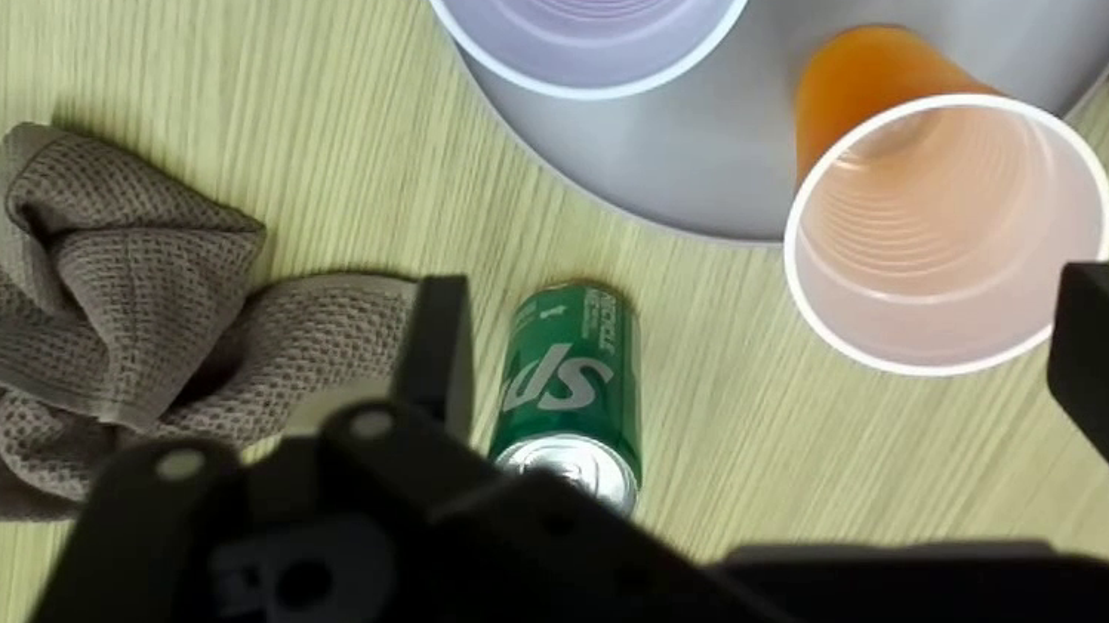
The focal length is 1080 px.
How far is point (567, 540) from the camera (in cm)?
8.7
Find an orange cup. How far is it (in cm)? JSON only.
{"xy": [948, 212], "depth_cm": 38.3}
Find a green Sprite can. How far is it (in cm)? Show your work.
Position in the image: (567, 412)
Edge pixels: (505, 381), (637, 403)
Apparent size = sqrt((637 - 505)**2 + (403 - 381)**2) = 134 px
Real size ~ 5.1 cm
Depth = focal length * real size / apparent size = 1080 * 5.1 / 134 = 41.1 cm
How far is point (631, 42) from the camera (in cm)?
32.0
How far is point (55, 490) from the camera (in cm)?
43.2
